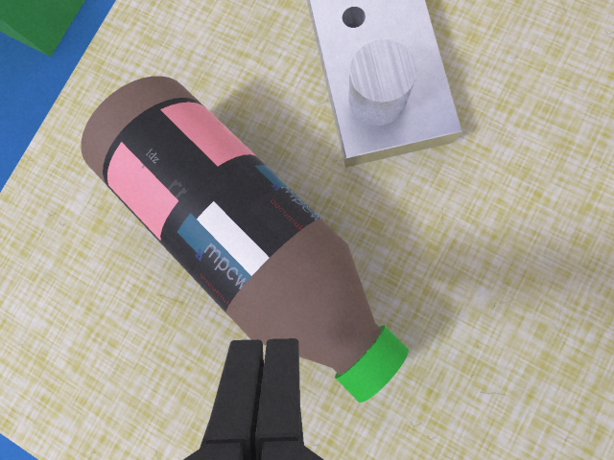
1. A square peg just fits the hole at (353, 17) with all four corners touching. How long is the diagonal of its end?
approximately 1.2 cm
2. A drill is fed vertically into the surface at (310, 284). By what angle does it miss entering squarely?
approximately 29 deg
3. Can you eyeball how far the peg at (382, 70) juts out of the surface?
approximately 2.5 cm
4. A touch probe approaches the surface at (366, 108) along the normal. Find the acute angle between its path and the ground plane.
approximately 0 deg
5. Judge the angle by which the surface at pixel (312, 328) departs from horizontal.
approximately 29 deg
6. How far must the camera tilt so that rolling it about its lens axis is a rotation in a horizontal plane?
approximately 9 deg
